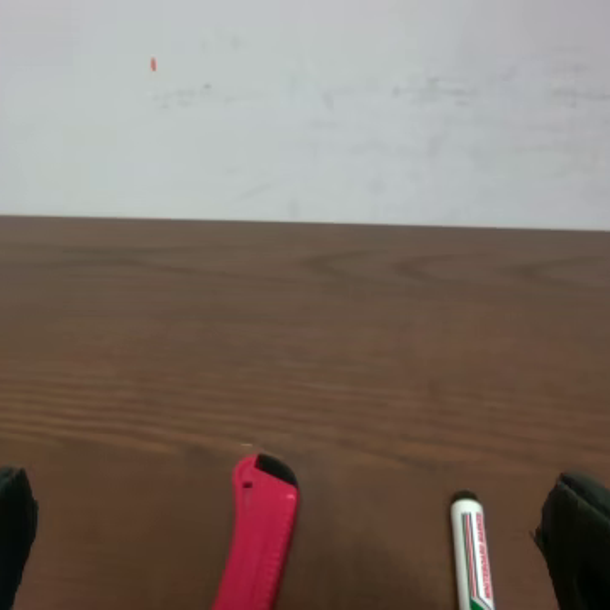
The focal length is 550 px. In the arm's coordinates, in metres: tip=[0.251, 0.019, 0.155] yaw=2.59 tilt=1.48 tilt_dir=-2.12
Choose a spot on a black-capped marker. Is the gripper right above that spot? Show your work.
Black-capped marker: at (468, 551)
Where the gripper would land: below the image
Offset right in the image ~ 0.087 m
Offset up in the image ~ 0.098 m
Image right, in the arm's axes = (cos(yaw), sin(yaw)) = (cos(2.59), sin(2.59)) = (-0.852, 0.524)
Image up, in the arm's axes = (-sin(yaw), cos(yaw)) = (-0.524, -0.852)
Move = offset right * image right + offset up * image up = 0.087 * (-0.852, 0.524) + 0.098 * (-0.524, -0.852) = (-0.125, -0.038) m
New position = tip + move = (0.251, 0.019) + (-0.125, -0.038) = (0.126, -0.019) m
Length of the move = sqrt((-0.125)**2 + (-0.038)**2) = 0.131 m
Lined up (within 0.02 m)? 0.131 >= 0.02, so no
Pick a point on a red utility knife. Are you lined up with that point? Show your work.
Red utility knife: at (258, 543)
Where the gripper would land: below the image
Offset right in the image ~ -0.013 m
Offset up in the image ~ 0.106 m
Image right, in the arm's axes = (cos(yaw), sin(yaw)) = (cos(2.59), sin(2.59)) = (-0.852, 0.524)
Image up, in the arm's axes = (-sin(yaw), cos(yaw)) = (-0.524, -0.852)
Move = offset right * image right + offset up * image up = -0.013 * (-0.852, 0.524) + 0.106 * (-0.524, -0.852) = (-0.044, -0.097) m
New position = tip + move = (0.251, 0.019) + (-0.044, -0.097) = (0.207, -0.078) m
Length of the move = sqrt((-0.044)**2 + (-0.097)**2) = 0.107 m
Lined up (within 0.02 m)? 0.107 >= 0.02, so no
